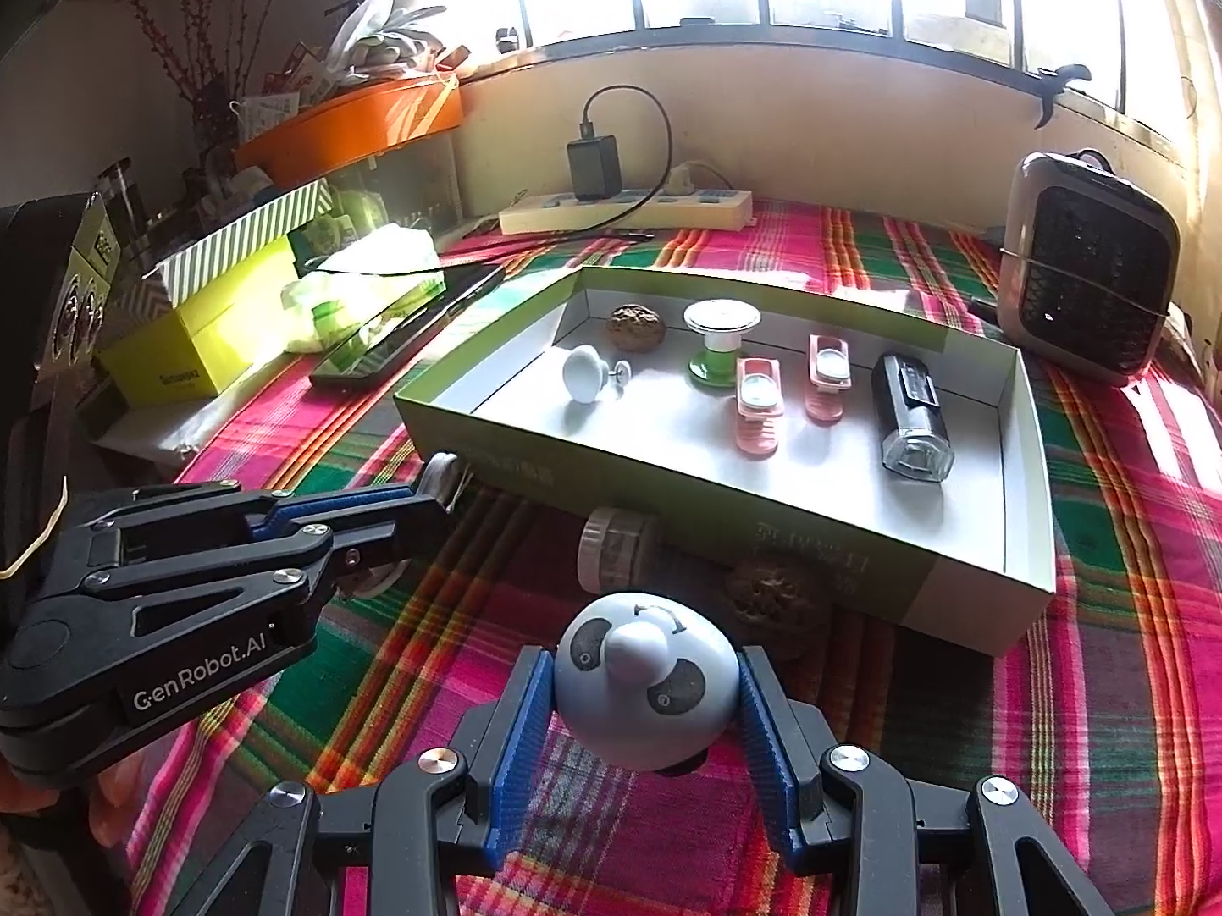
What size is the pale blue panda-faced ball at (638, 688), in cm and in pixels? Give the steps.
Real size ≈ 3.9 cm
Opposite edges: (592, 751), (695, 612)
Apparent size = √((695 − 592)² + (751 − 612)²) = 173 px
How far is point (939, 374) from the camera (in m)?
0.21
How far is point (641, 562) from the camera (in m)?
0.15
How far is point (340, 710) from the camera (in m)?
0.14
